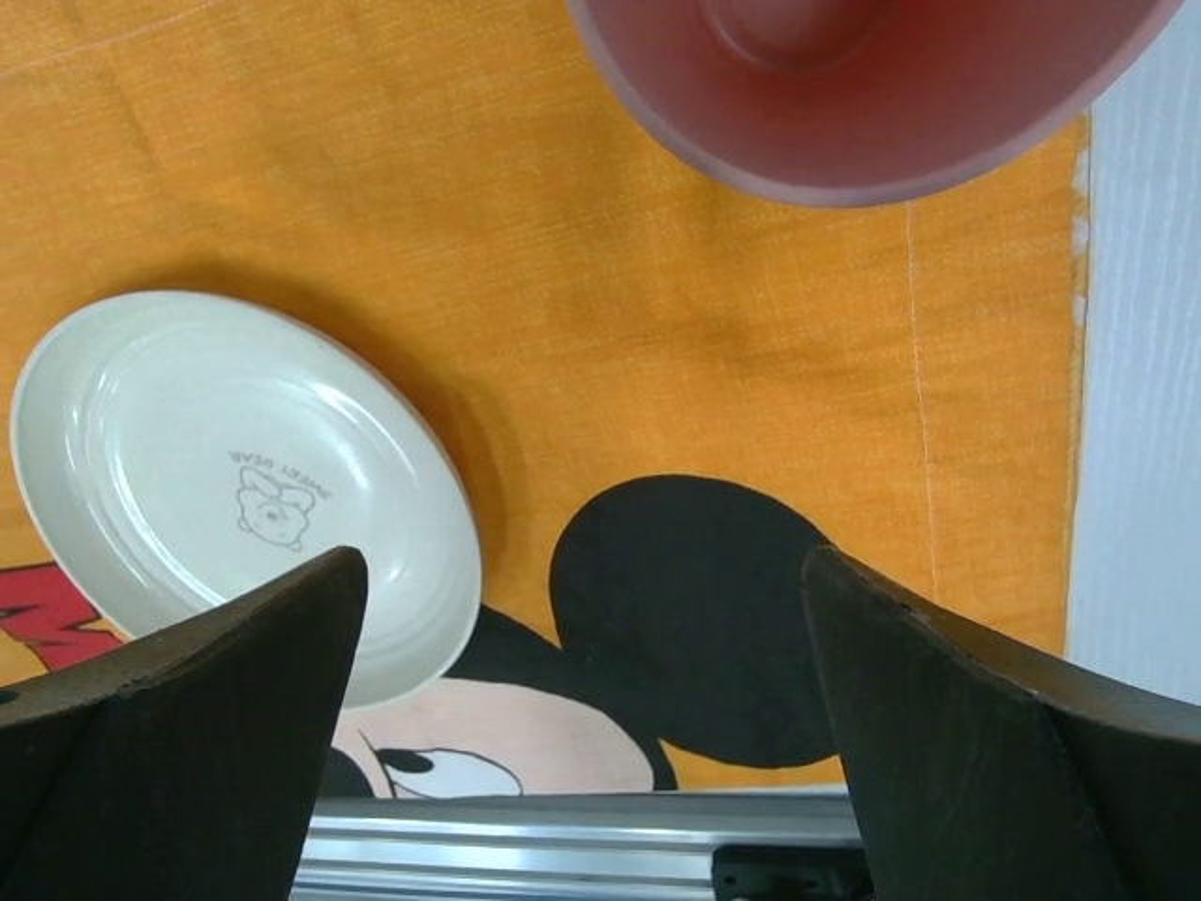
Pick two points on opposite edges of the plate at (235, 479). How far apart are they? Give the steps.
Real size: about 19.1 cm
Edges: (12, 412), (479, 565)
Size in the image = sqrt((479 - 12)^2 + (565 - 412)^2) = 491 px
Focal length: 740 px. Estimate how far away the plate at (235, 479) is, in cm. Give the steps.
Distance from the camera = focal length * real size / size in the image = 740 * 19.1 / 491 = 28.8 cm
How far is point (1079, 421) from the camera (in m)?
0.24
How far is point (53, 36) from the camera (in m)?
0.24
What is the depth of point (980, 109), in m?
0.11
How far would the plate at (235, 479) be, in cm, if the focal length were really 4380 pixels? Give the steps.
Distance from the camera = focal length * real size / size in the image = 4380 * 19.1 / 491 = 170.4 cm
